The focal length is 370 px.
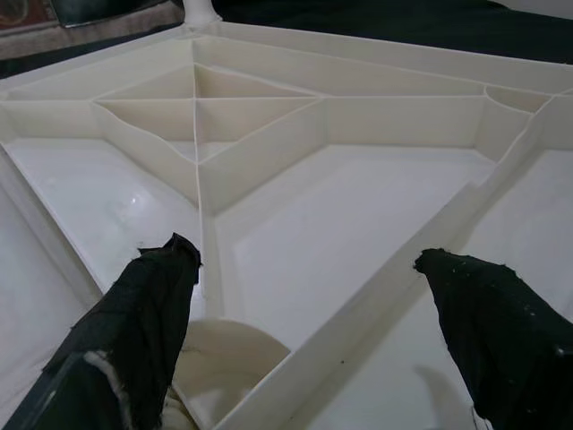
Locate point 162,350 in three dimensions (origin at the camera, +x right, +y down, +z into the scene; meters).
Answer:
(-0.027, 0.028, 0.076)

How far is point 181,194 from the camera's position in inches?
8.90

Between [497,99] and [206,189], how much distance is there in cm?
20.1

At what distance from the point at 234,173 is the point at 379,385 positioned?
5.60 inches

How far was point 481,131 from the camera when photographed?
0.234 metres

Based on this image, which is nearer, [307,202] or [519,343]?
[519,343]

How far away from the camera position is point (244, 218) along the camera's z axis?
0.212m

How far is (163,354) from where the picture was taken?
0.250 feet

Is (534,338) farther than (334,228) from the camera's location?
No

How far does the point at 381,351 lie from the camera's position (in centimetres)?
13.7

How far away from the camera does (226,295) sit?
6.61 inches

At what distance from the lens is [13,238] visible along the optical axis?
220 millimetres

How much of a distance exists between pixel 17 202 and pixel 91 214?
0.271ft

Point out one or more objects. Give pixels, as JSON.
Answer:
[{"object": "empty round socket", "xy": [229, 358]}]

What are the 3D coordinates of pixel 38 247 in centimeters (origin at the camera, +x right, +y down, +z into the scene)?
(-14.8, 1.9, 21.2)

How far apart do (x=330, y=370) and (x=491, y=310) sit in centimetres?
7.1

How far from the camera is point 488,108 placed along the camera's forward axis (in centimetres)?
22.7
